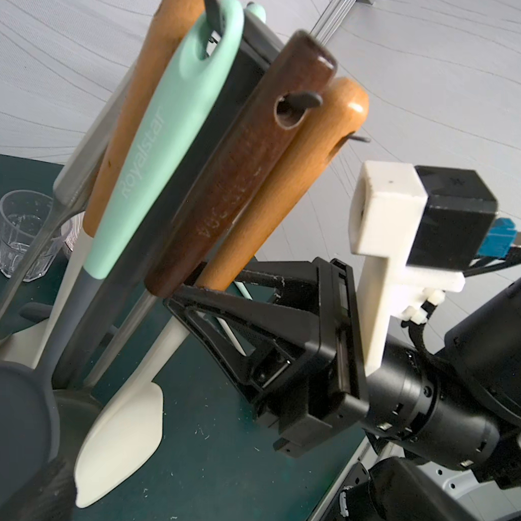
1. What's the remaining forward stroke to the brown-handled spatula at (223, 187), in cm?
6.2
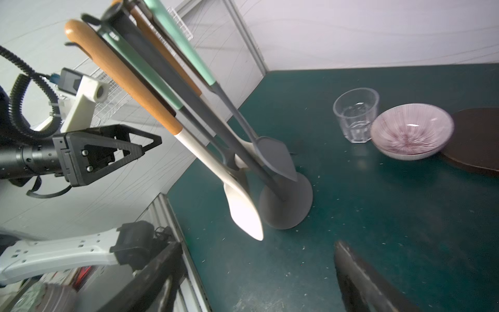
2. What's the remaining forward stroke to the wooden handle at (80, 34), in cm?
10.9
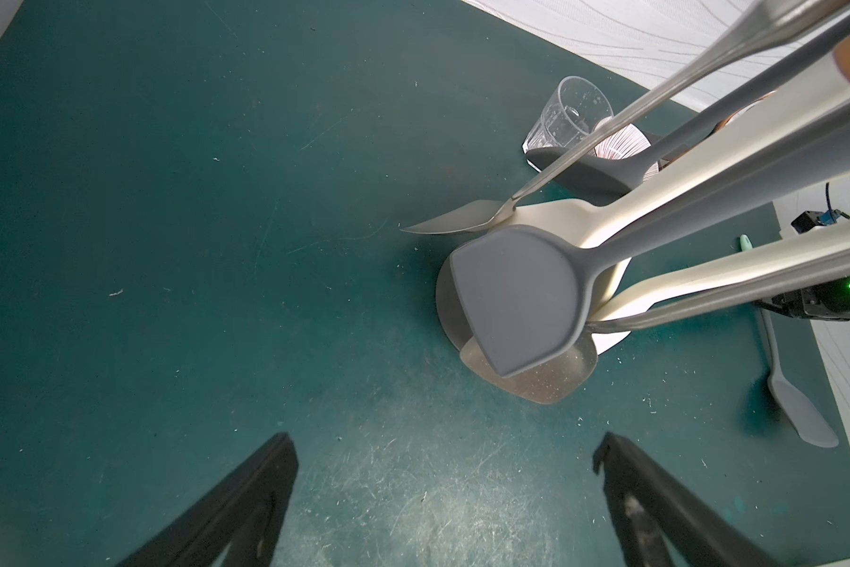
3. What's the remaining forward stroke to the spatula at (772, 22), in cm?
6.8
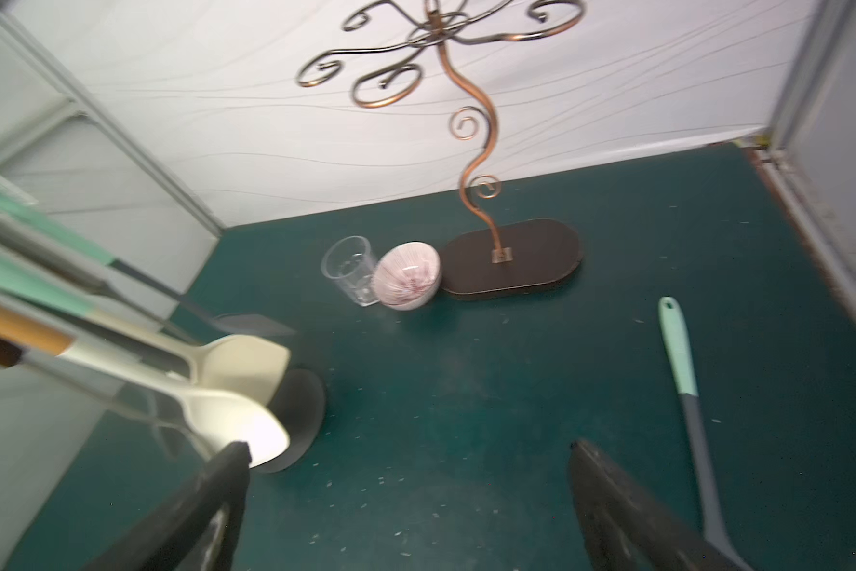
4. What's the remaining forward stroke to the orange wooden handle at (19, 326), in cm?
13.8
